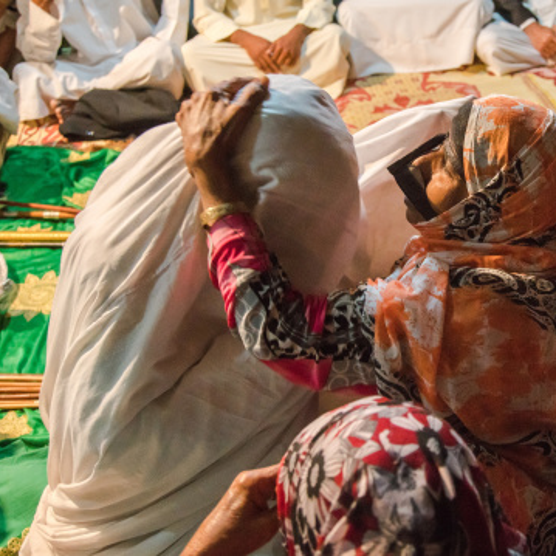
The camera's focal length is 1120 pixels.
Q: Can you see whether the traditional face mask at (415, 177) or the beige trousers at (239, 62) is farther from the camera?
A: The beige trousers is further.
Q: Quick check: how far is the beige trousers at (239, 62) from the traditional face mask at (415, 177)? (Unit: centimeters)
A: Estimated: 223.1 cm.
